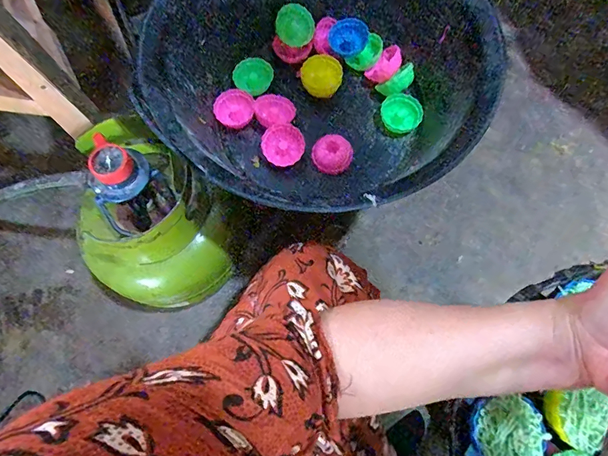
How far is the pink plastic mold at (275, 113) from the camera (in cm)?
60.6
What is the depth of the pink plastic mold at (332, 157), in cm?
60.3
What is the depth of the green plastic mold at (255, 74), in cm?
62.7
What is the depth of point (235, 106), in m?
0.597
